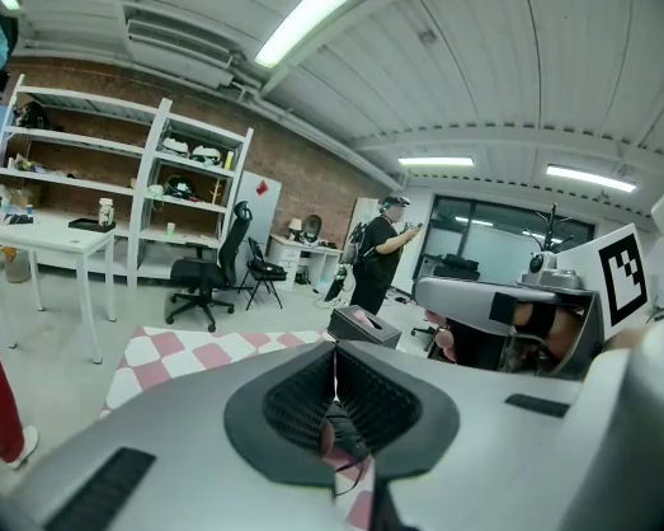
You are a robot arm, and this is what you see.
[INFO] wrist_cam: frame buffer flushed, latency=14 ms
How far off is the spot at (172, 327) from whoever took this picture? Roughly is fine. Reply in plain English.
The spot at (172, 327) lies at roughly 1.4 meters from the camera.
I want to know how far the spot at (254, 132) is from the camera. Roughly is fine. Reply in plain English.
The distance between the lens and the spot at (254, 132) is 2.4 meters.
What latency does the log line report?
The log line reports a latency of 14 ms.
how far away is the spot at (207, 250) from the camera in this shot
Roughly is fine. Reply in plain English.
Measured from the camera, the spot at (207, 250) is 2.5 meters away.
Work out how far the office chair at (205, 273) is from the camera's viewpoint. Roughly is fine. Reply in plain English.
The office chair at (205, 273) sits 1.5 meters from the camera.
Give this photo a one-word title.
Workshop
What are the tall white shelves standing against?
The tall white shelves are standing against a brick wall.
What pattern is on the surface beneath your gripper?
A pink and white checked pattern
